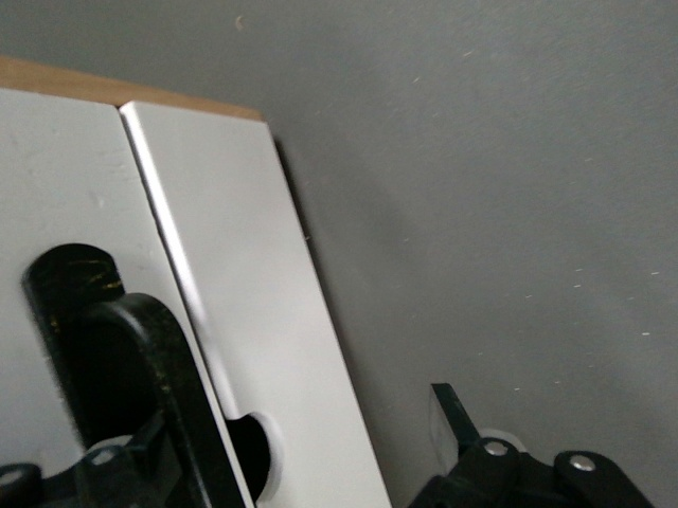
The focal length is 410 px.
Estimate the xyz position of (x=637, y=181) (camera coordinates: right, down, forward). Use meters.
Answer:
(0.144, -0.038, 0.198)

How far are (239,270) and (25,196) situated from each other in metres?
0.088

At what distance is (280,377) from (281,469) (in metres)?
0.041

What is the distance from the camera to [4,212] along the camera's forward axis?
0.123 metres

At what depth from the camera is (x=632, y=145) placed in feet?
0.643

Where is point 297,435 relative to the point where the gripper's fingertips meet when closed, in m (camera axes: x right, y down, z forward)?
(-0.012, 0.026, 0.039)

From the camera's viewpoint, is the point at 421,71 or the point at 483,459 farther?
the point at 421,71

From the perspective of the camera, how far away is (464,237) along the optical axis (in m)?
0.235

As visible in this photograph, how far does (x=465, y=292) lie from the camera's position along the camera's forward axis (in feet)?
0.789

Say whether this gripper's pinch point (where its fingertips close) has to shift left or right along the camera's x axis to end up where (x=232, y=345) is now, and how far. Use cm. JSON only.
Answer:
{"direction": "left", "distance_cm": 3.8}

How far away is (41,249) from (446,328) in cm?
20.4

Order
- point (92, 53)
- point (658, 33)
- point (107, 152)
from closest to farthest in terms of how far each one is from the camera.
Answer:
point (107, 152)
point (658, 33)
point (92, 53)

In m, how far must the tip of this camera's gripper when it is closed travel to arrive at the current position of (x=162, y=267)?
0.085

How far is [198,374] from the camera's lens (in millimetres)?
139

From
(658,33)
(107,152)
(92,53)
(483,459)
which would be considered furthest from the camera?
(92,53)

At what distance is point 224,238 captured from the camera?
193 millimetres

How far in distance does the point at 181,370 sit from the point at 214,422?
23 mm

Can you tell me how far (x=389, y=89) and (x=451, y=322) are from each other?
141 mm

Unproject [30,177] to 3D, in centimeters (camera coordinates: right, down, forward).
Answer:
(-10.1, -2.6, 13.2)

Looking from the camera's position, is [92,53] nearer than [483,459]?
No

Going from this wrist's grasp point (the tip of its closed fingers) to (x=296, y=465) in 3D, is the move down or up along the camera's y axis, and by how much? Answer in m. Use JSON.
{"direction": "down", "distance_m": 0.038}

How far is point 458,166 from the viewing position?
229 millimetres

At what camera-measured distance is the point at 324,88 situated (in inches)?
9.79

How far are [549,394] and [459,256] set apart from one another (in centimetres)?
9.4

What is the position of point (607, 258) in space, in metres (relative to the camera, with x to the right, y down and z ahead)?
(0.136, 0.000, 0.209)

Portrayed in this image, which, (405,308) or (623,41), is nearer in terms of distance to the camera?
(623,41)

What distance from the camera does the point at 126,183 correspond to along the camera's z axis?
0.162 metres
